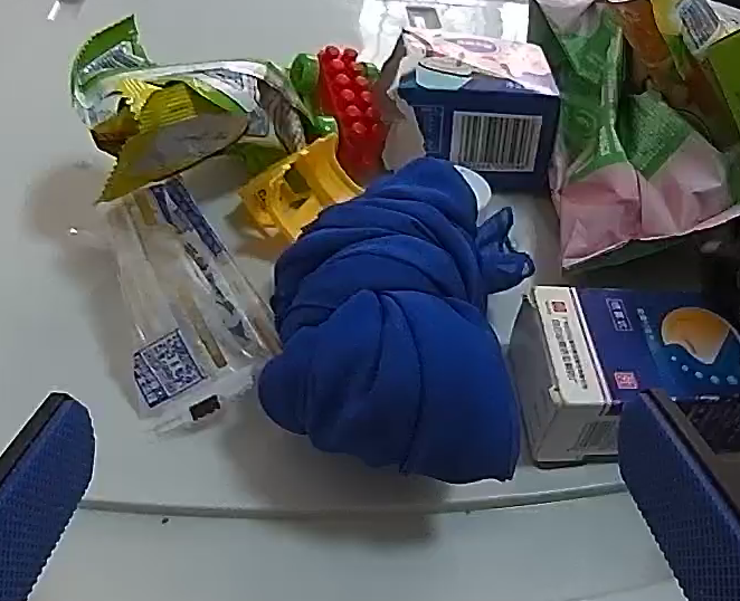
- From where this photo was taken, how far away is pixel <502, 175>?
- 11.7 inches
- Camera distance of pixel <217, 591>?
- 7.1 inches
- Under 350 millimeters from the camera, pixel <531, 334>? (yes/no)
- yes
